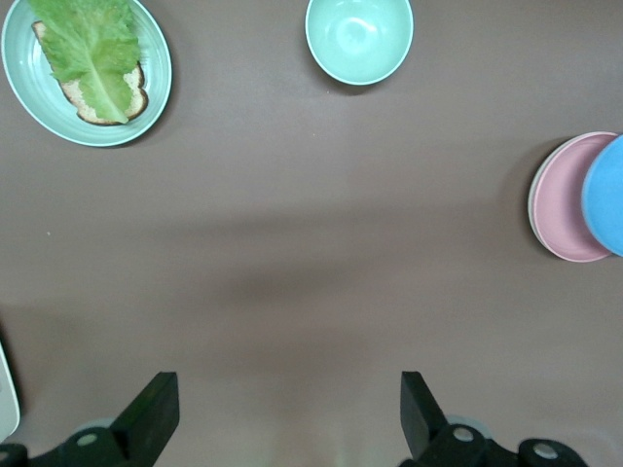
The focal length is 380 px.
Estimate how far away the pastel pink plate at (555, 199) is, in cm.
60.0
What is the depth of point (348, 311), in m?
0.608
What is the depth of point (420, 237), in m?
0.590
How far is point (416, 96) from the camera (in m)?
0.538
